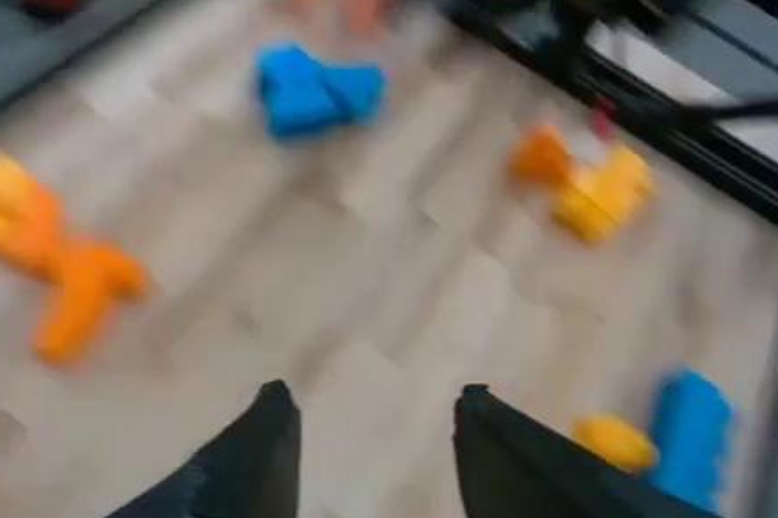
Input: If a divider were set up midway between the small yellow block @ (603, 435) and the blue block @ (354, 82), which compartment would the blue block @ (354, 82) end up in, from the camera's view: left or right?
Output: left
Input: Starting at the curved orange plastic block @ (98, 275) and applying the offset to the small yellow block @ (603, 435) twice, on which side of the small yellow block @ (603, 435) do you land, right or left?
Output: right
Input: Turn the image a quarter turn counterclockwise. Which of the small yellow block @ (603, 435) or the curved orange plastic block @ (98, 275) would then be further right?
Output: the small yellow block
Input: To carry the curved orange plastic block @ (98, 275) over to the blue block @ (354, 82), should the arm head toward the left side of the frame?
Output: no
